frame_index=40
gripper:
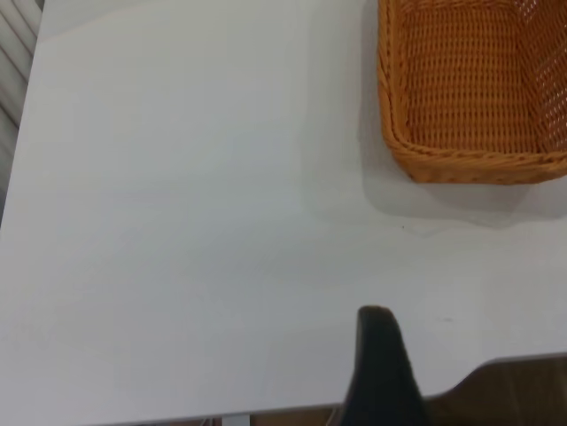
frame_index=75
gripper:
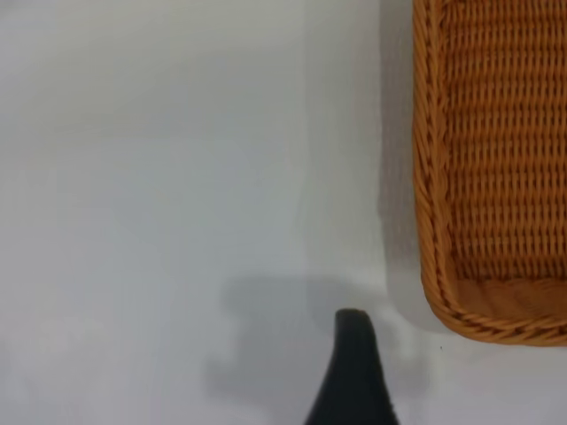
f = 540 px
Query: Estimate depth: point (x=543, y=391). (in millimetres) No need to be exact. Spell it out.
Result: three hundred ninety-five millimetres
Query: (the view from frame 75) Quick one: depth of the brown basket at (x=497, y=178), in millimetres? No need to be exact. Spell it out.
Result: four hundred five millimetres
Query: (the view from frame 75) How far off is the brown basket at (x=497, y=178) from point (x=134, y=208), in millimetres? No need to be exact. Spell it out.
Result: two hundred eighty-one millimetres
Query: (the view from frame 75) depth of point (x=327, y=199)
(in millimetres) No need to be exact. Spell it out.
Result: four hundred twenty-seven millimetres
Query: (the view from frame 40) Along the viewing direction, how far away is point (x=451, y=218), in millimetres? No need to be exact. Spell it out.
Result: five hundred twenty millimetres
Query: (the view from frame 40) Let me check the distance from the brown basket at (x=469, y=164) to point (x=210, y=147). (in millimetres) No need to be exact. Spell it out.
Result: two hundred sixty-nine millimetres
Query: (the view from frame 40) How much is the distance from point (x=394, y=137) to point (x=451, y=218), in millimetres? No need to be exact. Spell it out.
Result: one hundred nineteen millimetres
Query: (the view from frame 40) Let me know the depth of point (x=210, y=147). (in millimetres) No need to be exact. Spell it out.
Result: five hundred seventy-five millimetres
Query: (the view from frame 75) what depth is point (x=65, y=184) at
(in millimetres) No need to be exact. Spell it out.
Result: four hundred forty-three millimetres
